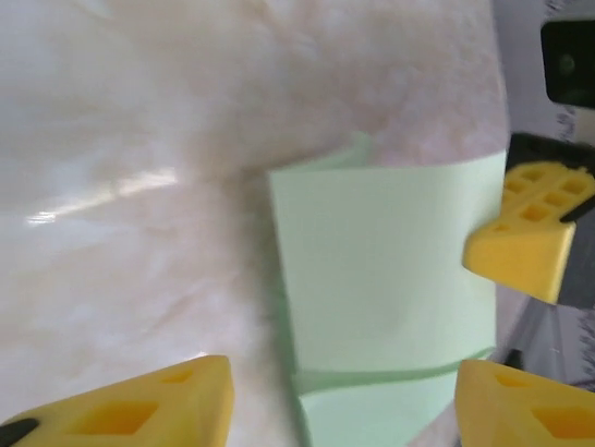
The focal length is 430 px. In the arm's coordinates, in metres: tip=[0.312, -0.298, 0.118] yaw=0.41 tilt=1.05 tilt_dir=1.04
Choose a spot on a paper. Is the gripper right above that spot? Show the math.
Paper: pixel (384, 316)
Where the gripper would land: (114, 329)
Gap right in the picture ≈ 0.070 m
Gap up in the picture ≈ 0.002 m
Picture right, in the arm's axes = (cos(yaw), sin(yaw)) = (cos(0.41), sin(0.41)) = (0.917, 0.399)
Picture up, in the arm's axes = (-sin(yaw), cos(yaw)) = (-0.399, 0.917)
Move = gap right · picture right + gap up · picture up = 0.070 · (0.917, 0.399) + 0.002 · (-0.399, 0.917) = (0.063, 0.030) m
New position = tip + move = (0.312, -0.298) + (0.063, 0.030) = (0.375, -0.268) m
Distance to move = √(0.063² + 0.030²) = 0.070 m
Lined up (within 0.02 m)? 0.070 ≥ 0.02, so no
